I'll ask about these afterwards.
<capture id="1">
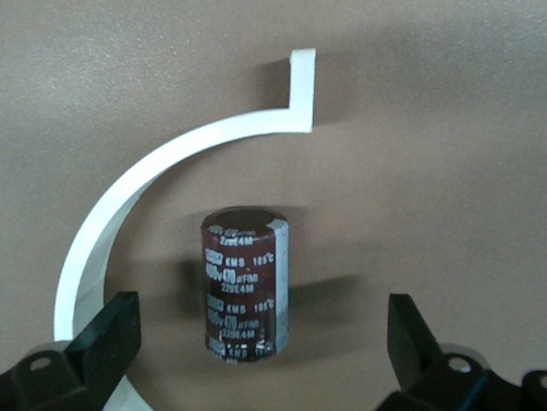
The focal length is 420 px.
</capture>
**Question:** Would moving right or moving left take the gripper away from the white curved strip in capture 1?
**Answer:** right

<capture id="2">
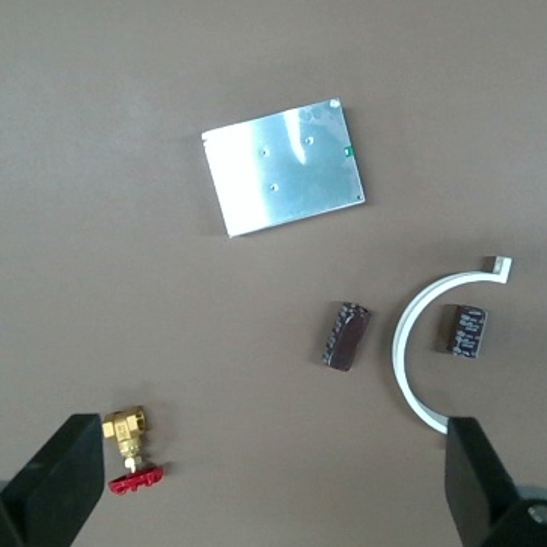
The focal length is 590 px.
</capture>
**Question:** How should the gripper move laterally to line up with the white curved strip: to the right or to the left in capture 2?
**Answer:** right

